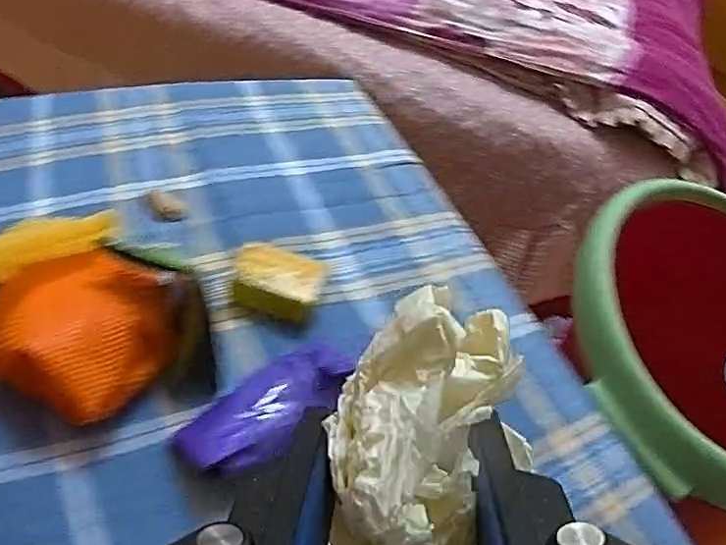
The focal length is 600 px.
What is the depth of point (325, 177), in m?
0.362
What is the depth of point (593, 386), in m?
0.292
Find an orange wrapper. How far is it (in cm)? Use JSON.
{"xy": [74, 339], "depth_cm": 19.4}
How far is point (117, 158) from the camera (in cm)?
32.8
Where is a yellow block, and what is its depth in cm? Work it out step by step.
Location: (280, 280)
Edge pixels: (231, 270), (320, 297)
Size in the image = sqrt((320 - 231)^2 + (297 - 270)^2) = 93 px
True size: about 4.3 cm
Depth = focal length * true size / size in the image = 600 * 4.3 / 93 = 27.7 cm
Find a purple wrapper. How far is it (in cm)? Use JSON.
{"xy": [250, 408], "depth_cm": 21.2}
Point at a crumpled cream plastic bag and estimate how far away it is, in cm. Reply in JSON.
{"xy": [417, 408], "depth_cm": 10.7}
